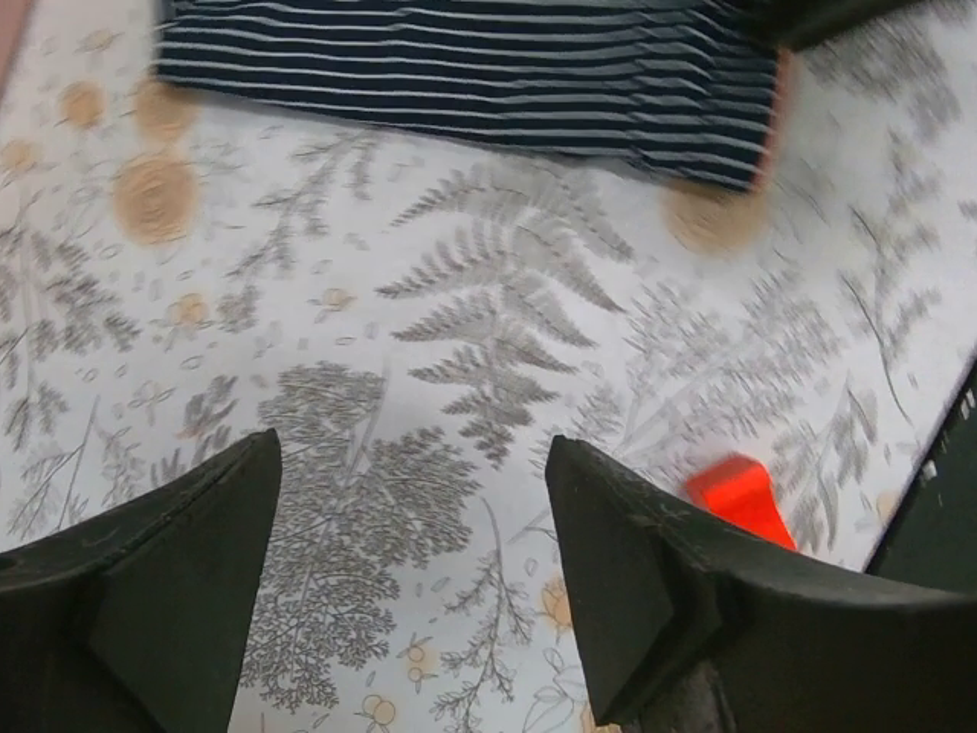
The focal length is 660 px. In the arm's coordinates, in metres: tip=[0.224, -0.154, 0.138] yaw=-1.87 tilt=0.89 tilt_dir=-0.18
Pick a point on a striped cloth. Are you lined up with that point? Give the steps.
Striped cloth: at (626, 80)
Spot straight below the gripper: (458, 420)
Offset right in the picture ≈ 0.067 m
Offset up in the picture ≈ 0.136 m
Picture right, in the arm's axes = (cos(yaw), sin(yaw)) = (cos(-1.87), sin(-1.87)) = (-0.295, -0.956)
Picture up, in the arm's axes = (-sin(yaw), cos(yaw)) = (0.956, -0.295)
Move = offset right * picture right + offset up * picture up = 0.067 * (-0.295, -0.956) + 0.136 * (0.956, -0.295) = (0.110, -0.104) m
Goal = tip + move = (0.224, -0.154) + (0.110, -0.104) = (0.334, -0.258) m
Distance to move = sqrt(0.110^2 + (-0.104)^2) = 0.151 m
Lined up (within 0.02 m)? 0.151 >= 0.02, so no
